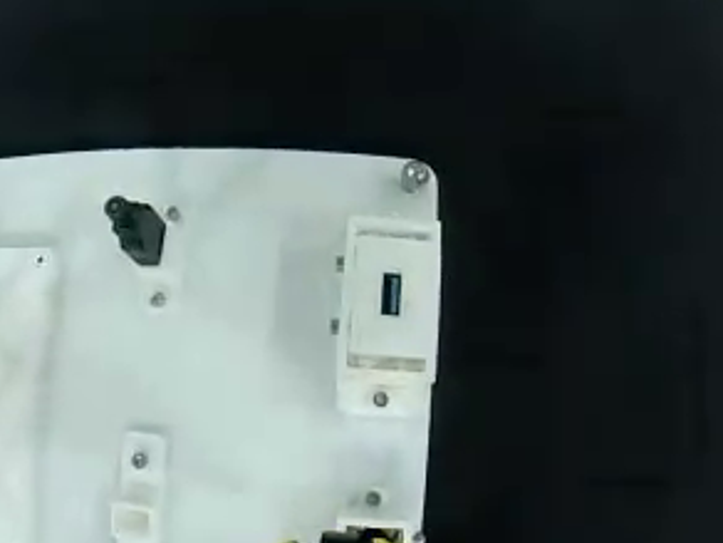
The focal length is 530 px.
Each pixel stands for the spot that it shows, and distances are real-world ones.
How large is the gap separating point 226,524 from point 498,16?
9.66 inches

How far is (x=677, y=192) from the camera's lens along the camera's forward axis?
0.204 metres

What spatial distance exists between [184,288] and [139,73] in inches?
4.34

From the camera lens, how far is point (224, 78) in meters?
0.209

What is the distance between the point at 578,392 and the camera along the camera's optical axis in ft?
0.576

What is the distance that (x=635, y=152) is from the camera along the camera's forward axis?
0.682ft

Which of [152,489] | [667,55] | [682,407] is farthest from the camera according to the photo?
[667,55]

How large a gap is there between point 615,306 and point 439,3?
15.9 centimetres

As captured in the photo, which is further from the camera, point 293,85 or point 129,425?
point 293,85

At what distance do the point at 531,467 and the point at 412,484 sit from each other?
1.78 inches

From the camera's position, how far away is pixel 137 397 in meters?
0.161

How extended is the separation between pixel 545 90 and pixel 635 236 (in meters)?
0.075

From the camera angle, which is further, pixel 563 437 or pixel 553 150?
pixel 553 150

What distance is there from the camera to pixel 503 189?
0.650 ft

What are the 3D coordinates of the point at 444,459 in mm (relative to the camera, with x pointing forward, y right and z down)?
(167, 28, 63)

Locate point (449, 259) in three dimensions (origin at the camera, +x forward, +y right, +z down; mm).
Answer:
(188, 32, -5)

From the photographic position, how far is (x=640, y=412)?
0.174m

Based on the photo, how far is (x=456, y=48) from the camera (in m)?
0.219

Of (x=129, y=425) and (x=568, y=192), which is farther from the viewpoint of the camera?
(x=568, y=192)

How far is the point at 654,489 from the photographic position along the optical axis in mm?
166

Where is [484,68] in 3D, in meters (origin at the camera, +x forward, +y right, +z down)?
(0.216, 0.053, -0.092)

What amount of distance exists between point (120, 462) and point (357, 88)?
0.552 feet

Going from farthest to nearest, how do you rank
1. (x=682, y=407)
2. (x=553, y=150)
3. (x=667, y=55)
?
1. (x=667, y=55)
2. (x=553, y=150)
3. (x=682, y=407)
